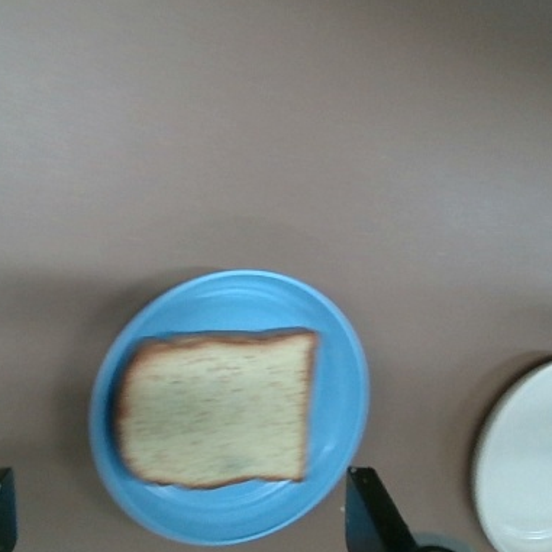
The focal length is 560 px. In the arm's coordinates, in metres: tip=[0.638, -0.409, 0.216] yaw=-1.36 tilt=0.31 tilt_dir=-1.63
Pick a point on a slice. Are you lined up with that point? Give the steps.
Slice: at (210, 404)
Where the gripper would land: (101, 306)
Gap right in the image ≈ 0.066 m
Gap up in the image ≈ -0.067 m
Image right, in the arm's axes = (cos(yaw), sin(yaw)) = (cos(-1.36), sin(-1.36)) = (0.209, -0.978)
Image up, in the arm's axes = (-sin(yaw), cos(yaw)) = (0.978, 0.209)
Move = gap right × image right + gap up × image up = 0.066 × (0.209, -0.978) + (-0.067) × (0.978, 0.209) = (-0.052, -0.079) m
Goal = tip + move = (0.638, -0.409) + (-0.052, -0.079) = (0.586, -0.488) m
Distance to move = √((-0.052)² + (-0.079)²) = 0.095 m
Lined up (within 0.02 m)? 0.095 ≥ 0.02, so no
